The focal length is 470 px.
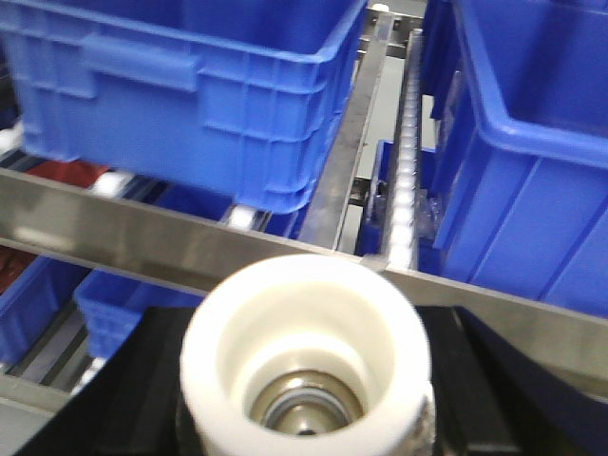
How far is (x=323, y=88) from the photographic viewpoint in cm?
43.8

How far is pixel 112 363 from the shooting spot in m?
0.088

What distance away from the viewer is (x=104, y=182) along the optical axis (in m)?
0.505

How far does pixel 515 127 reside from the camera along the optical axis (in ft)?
1.090

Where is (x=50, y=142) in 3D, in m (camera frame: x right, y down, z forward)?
(-0.265, -0.072, 0.497)

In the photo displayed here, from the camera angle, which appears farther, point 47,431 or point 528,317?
point 528,317

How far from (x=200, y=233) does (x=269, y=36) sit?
0.442 metres

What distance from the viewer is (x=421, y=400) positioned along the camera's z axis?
80 millimetres

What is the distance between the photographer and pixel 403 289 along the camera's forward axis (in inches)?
17.70

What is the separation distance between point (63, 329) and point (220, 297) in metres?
1.013

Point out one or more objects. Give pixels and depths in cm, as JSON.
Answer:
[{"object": "tall blue box", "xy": [191, 95], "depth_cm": 43.1}, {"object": "roller track", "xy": [408, 161], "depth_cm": 61.7}]

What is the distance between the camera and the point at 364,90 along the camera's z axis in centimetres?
73.8

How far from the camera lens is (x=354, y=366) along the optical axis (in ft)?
0.331

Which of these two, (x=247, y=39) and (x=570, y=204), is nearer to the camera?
(x=570, y=204)

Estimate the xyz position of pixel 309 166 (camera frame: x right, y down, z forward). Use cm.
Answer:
(0.5, -4.7, 49.1)

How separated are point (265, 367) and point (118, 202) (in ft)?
1.416

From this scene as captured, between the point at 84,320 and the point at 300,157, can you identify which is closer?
the point at 300,157

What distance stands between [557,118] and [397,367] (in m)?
0.776
